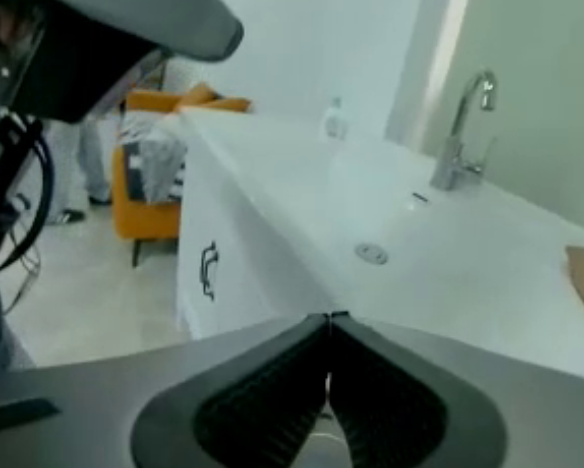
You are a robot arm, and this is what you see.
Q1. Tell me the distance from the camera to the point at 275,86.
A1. ~1390 millimetres

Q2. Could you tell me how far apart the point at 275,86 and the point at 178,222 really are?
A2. ~797 millimetres

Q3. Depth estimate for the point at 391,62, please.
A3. ~754 millimetres

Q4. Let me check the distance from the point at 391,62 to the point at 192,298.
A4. ~881 millimetres

